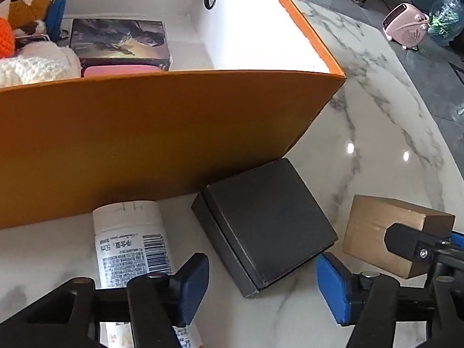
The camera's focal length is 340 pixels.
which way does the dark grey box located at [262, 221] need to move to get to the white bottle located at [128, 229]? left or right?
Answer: left
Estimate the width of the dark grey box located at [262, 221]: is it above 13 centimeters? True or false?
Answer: false
